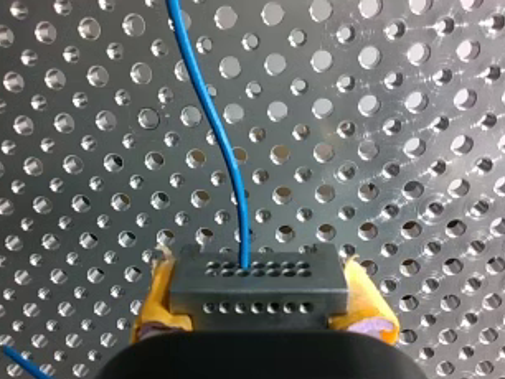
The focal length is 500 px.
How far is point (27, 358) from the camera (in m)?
0.285
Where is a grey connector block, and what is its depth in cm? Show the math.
Location: (279, 295)
Edges: (170, 289), (345, 286)
Size in the image = √((345 − 170)² + (289 − 286)²) = 175 px
Physical size ≈ 4.0 cm
Depth = focal length × physical size / size in the image = 500 × 4.0 / 175 = 11.4 cm
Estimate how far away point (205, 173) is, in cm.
23.7
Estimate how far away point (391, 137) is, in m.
0.223
